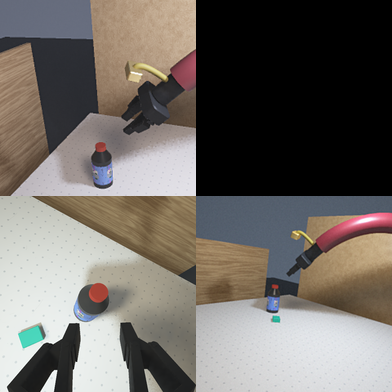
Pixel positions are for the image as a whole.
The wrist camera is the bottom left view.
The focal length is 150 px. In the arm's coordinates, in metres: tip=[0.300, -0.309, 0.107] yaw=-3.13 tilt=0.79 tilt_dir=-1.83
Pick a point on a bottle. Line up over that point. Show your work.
Bottle: pixel (91, 302)
Where the gripper would land if lowered straight down: (77, 339)
Error right in the picture ≈ 0.009 m
Error up in the picture ≈ 0.056 m
Picture right, in the arm's axes = (cos(yaw), sin(yaw)) = (cos(-3.13), sin(-3.13)) = (-1.000, -0.012)
Picture up, in the arm's axes = (-sin(yaw), cos(yaw)) = (0.012, -1.000)
Move = error right × picture right + error up × picture up = 0.009 × (-1.000, -0.012) + 0.056 × (0.012, -1.000) = (-0.008, -0.056) m
Goal = tip + move = (0.300, -0.309) + (-0.008, -0.056) = (0.292, -0.365) m
Length of the move = √((-0.008)² + (-0.056)²) = 0.057 m
Lined up before moving (within 0.02 m)? 0.057 ≥ 0.02, so no
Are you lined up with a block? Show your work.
Block: pixel (31, 336)
Where the gripper would land if lowered straight down: (77, 339)
Error right in the picture ≈ -0.095 m
Error up in the picture ≈ 0.005 m
Picture right, in the arm's axes = (cos(yaw), sin(yaw)) = (cos(-3.13), sin(-3.13)) = (-1.000, -0.012)
Picture up, in the arm's axes = (-sin(yaw), cos(yaw)) = (0.012, -1.000)
Move = error right × picture right + error up × picture up = -0.095 × (-1.000, -0.012) + 0.005 × (0.012, -1.000) = (0.095, -0.004) m
Goal = tip + move = (0.300, -0.309) + (0.095, -0.004) = (0.395, -0.313) m
Length of the move = √(0.095² + (-0.004)²) = 0.095 m
Lined up (within 0.02 m)? 0.095 ≥ 0.02, so no
